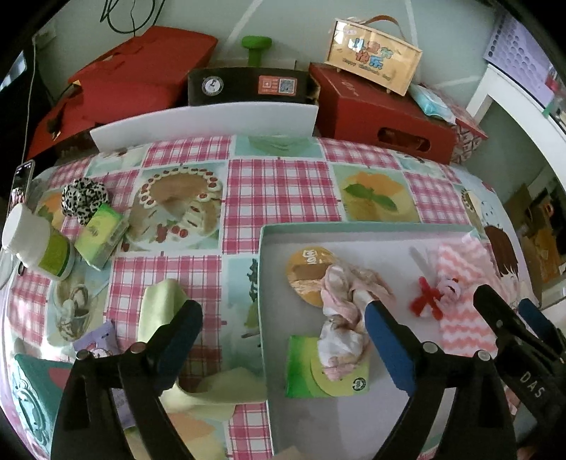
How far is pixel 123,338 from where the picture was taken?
Around 145 mm.
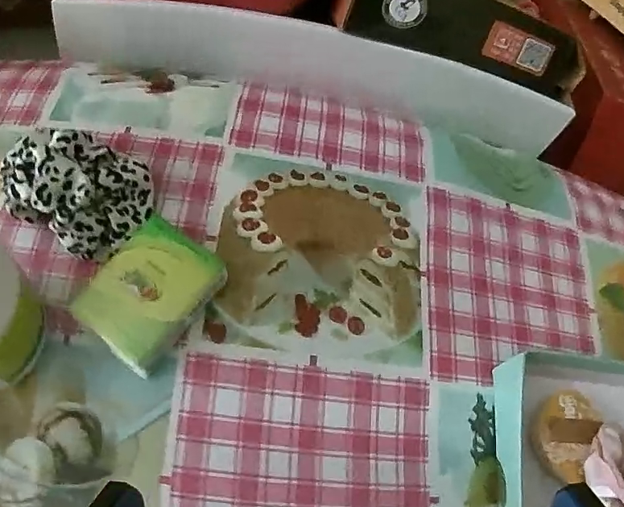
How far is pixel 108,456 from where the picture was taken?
Around 193 mm.
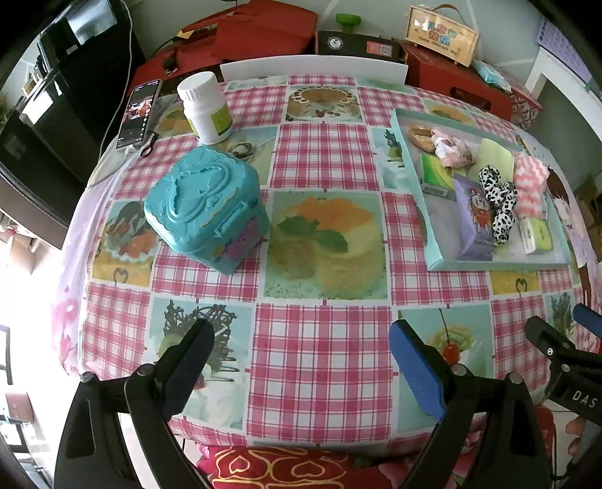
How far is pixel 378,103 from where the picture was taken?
Around 302 mm.
